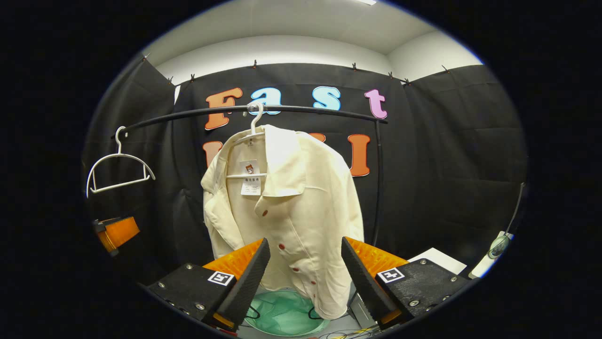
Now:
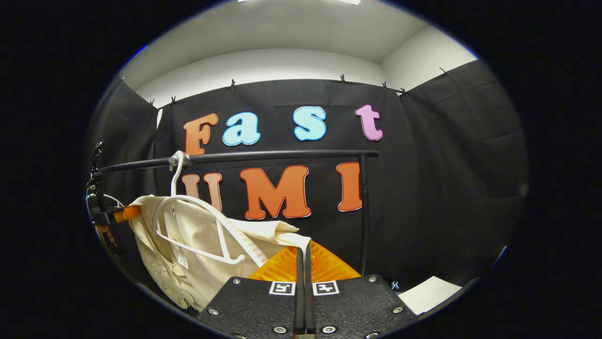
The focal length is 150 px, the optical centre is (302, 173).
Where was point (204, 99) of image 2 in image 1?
[226, 76]
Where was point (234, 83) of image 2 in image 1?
[256, 63]
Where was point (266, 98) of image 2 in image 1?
[288, 77]
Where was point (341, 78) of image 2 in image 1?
[353, 66]
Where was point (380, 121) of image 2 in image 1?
[385, 104]
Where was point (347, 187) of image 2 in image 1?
[356, 155]
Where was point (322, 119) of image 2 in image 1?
[337, 98]
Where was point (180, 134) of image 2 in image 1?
[203, 106]
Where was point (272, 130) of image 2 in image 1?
[294, 103]
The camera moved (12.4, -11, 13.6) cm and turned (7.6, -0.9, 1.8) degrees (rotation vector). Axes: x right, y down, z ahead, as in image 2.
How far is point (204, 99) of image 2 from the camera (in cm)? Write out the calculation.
In image 1: (226, 76)
Lens distortion: too large to triangulate
Estimated depth ~ 78.4 cm
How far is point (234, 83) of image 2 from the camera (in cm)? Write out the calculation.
In image 1: (256, 63)
Lens distortion: too large to triangulate
Estimated depth ~ 85.6 cm
